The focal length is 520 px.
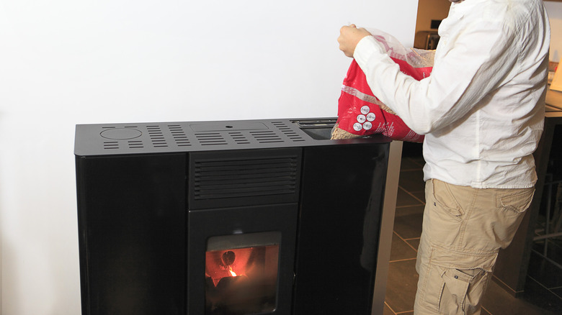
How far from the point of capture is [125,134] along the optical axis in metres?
1.41

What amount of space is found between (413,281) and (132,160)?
1.71 meters

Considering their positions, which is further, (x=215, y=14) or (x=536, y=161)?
(x=536, y=161)

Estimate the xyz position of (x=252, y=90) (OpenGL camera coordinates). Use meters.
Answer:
(-0.09, 0.21, -1.68)

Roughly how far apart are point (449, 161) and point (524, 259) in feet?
4.42

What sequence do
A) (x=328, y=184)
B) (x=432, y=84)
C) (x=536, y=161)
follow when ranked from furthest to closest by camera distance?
(x=536, y=161) > (x=328, y=184) > (x=432, y=84)

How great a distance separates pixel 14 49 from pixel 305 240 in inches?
37.6

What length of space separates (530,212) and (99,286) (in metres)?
1.86

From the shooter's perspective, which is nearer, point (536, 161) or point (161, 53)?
point (161, 53)

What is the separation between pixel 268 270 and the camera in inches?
58.5

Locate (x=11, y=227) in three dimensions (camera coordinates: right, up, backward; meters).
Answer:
(-0.80, -0.21, -1.56)

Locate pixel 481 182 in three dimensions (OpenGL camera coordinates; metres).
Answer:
(0.49, -0.06, -1.29)

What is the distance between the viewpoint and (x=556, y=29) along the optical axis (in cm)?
325

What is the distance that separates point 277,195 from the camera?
1399mm

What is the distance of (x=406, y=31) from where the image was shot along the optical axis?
70.3 inches

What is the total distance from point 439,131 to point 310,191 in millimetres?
372

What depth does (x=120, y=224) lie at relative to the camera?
4.25ft

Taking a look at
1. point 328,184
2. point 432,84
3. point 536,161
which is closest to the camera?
point 432,84

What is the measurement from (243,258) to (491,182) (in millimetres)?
684

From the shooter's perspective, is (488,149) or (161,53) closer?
(488,149)

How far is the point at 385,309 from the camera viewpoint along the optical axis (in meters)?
2.27

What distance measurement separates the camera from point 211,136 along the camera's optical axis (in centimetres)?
144

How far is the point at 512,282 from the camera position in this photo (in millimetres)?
2434
